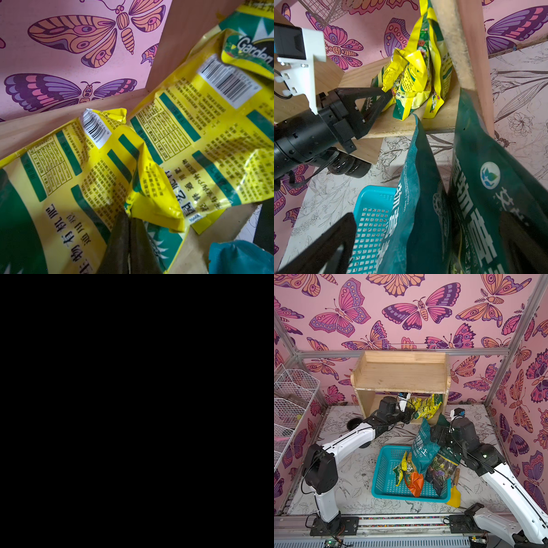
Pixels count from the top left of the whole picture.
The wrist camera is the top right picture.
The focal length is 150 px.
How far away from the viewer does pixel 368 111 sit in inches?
10.34

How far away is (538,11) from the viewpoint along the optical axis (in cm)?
38.2

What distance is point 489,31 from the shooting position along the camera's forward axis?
452mm

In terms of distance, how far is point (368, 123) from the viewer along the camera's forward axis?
9.65 inches

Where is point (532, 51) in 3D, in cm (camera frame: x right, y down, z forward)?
(35.9, -23.6, 41.3)

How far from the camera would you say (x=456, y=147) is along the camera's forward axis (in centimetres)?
17.9

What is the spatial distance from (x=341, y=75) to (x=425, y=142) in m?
0.368

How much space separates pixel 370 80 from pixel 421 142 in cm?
24.7

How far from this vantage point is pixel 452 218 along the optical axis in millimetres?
189

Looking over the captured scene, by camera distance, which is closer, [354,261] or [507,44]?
[354,261]

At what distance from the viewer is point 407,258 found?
108 mm

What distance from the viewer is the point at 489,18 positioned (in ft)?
1.392

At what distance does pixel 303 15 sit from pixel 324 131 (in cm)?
51.3

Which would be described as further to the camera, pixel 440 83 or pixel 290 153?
pixel 290 153

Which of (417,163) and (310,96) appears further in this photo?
(310,96)

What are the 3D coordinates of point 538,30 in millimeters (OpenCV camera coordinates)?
(388, -300, 418)

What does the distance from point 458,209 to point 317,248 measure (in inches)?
5.34
